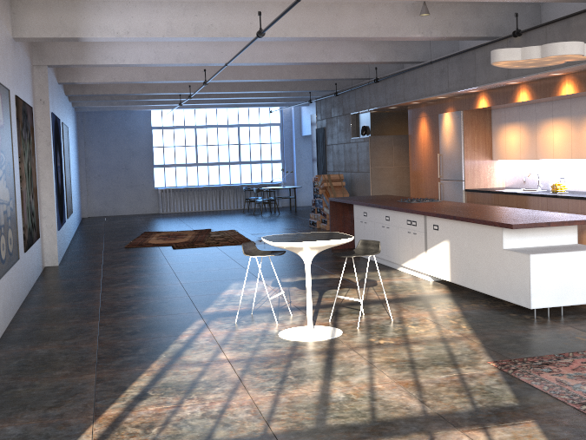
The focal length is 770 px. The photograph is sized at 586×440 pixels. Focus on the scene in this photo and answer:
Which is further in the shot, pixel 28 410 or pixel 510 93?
pixel 510 93

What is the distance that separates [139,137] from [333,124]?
920cm

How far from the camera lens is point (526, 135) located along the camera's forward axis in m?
12.6

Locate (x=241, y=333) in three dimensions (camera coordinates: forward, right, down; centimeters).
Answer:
(762, -51, 112)

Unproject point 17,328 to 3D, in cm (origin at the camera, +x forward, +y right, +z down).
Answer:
(829, -296, 117)

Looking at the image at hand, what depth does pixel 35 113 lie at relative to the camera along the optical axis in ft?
42.5

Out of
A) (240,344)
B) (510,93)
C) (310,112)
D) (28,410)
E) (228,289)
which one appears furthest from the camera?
(310,112)

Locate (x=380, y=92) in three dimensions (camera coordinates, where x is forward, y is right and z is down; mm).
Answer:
(16173, 1847, -2695)

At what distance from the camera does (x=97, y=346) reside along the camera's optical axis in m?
7.33

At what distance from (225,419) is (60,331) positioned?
3.52 meters

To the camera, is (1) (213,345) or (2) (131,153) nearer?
(1) (213,345)

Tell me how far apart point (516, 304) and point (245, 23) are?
18.3 ft

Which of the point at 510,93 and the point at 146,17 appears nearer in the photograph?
the point at 146,17

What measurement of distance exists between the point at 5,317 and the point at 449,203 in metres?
6.29

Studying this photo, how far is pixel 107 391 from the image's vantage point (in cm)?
584

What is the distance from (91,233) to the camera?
1951 cm

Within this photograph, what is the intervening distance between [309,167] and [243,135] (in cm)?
260

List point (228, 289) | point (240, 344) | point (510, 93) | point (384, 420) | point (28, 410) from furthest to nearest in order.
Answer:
point (510, 93), point (228, 289), point (240, 344), point (28, 410), point (384, 420)

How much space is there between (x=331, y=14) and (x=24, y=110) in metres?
4.71

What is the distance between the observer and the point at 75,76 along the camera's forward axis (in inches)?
628

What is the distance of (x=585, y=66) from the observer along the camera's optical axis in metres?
9.56

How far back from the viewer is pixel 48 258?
13385mm

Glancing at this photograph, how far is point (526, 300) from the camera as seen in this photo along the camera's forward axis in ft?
25.6
